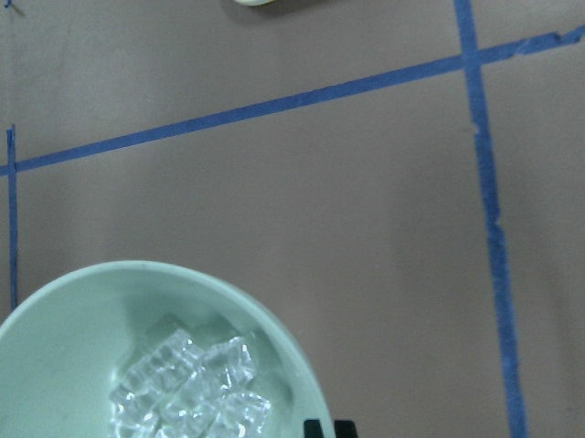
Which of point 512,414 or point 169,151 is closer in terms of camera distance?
point 512,414

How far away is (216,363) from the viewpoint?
7.69 inches

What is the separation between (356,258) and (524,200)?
0.353 ft

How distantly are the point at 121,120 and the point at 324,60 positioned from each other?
0.587 ft

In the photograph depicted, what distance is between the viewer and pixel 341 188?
0.950 ft

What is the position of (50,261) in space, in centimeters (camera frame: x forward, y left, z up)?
(37.1, 21.4, -3.9)

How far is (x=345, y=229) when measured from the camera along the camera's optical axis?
0.287m

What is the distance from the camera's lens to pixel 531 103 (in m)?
0.254

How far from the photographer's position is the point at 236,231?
31.4cm

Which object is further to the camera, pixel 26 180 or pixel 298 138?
pixel 26 180

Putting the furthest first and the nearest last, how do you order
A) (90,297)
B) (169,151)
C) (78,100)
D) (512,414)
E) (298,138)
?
(78,100) → (169,151) → (298,138) → (512,414) → (90,297)

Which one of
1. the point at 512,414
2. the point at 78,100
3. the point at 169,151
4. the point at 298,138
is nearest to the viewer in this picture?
the point at 512,414

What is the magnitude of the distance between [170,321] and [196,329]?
12mm

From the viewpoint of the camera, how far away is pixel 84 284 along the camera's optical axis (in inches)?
7.01

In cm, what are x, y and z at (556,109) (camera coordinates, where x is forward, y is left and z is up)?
(25.0, -15.6, 6.4)

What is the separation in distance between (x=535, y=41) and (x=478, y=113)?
53 mm

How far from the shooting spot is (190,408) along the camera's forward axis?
0.193m

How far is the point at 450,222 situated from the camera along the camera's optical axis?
0.265 metres

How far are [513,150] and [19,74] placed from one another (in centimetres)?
42.9

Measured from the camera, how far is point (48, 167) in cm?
37.9

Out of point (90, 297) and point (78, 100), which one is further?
point (78, 100)

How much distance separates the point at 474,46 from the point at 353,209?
5.04 inches

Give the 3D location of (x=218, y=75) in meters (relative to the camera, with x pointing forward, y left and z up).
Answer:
(0.328, 0.059, 0.111)
